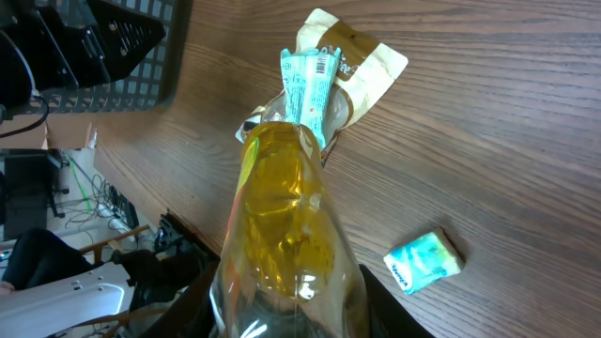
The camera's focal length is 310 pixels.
### Teleop here, how wide is the teal packet at (x=423, y=262) so I can set the jaws?
4.9 centimeters

### What is the length of the teal packet at (x=423, y=262) at its widest or tallest, whichever is longer?
7.4 centimeters

### For this image, determine the depth of the teal packet at (x=423, y=262).
33.9 centimeters

